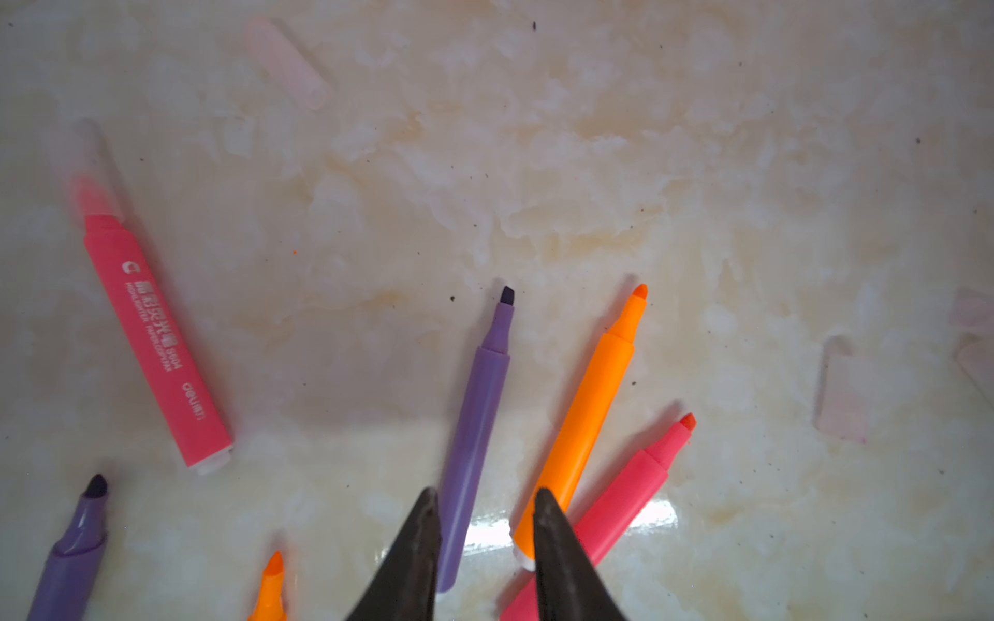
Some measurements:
Q: With only leftward moves allowed in the camera's view, which of the pink highlighter at (629, 489) or the uncapped purple highlighter at (479, 430) should be moved to close the gap between them?
A: the pink highlighter
Q: If you scanned the image starting at its left edge, which would you reach last, the uncapped purple highlighter at (479, 430) or the pink highlighter at (629, 489)?
A: the pink highlighter
Q: As seen from the camera, a string stretched from the uncapped orange highlighter at (589, 414) to the gripper would run in which direction, left or right?
A: left
